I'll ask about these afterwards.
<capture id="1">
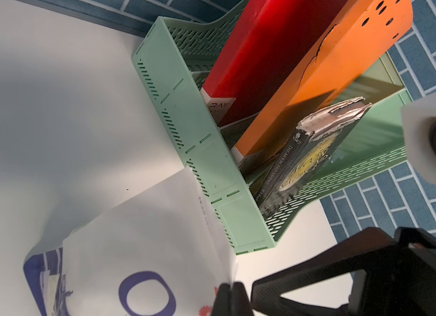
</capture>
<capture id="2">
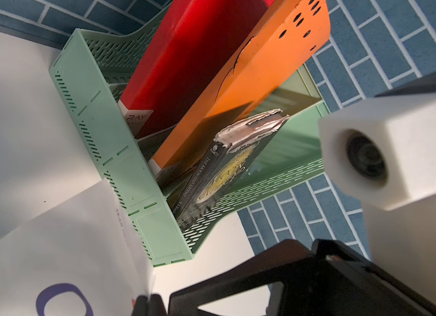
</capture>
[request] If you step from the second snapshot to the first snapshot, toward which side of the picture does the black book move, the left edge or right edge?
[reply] right edge
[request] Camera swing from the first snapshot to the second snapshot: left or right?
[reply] right
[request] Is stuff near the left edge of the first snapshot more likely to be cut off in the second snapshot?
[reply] yes
